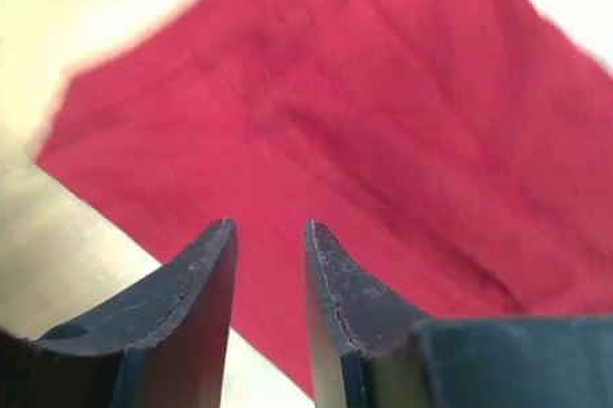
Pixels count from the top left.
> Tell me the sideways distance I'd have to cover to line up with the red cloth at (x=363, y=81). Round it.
2 in to the right, approximately.
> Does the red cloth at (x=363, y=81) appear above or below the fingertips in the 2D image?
In the 2D image, the red cloth at (x=363, y=81) is above the fingertips.
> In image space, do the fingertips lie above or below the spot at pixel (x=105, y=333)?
The fingertips appear above the spot at pixel (x=105, y=333) in the frame.
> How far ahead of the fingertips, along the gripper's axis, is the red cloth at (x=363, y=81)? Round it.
Approx. 5 in.
